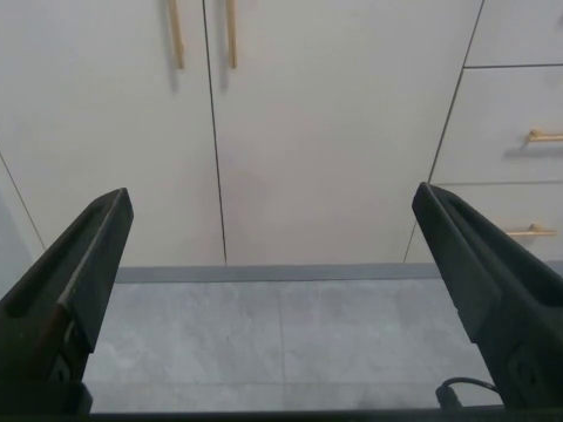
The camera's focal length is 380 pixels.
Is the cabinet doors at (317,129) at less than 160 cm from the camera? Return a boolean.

true

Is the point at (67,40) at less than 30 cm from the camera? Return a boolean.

false

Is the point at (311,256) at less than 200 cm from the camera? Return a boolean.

true

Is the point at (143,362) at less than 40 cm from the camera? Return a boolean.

false

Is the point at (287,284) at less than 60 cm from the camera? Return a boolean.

false

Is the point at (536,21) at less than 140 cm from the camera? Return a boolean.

true

